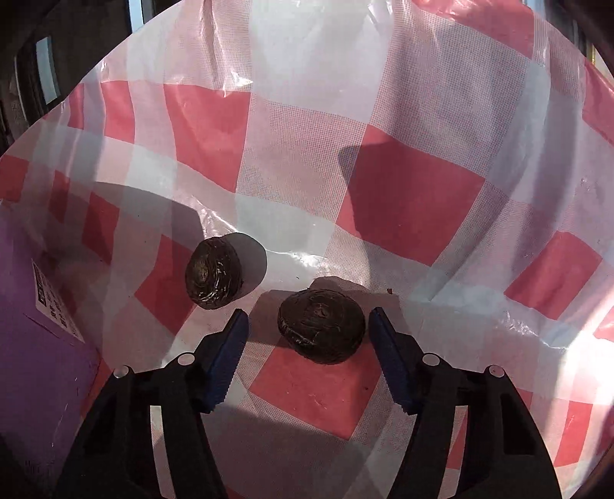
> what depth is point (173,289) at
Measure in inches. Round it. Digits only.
5
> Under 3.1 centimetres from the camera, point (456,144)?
no
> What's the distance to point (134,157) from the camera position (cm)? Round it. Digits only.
14
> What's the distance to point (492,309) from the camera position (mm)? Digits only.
109
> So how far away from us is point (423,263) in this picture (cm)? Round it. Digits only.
11
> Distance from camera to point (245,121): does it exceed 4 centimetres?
yes
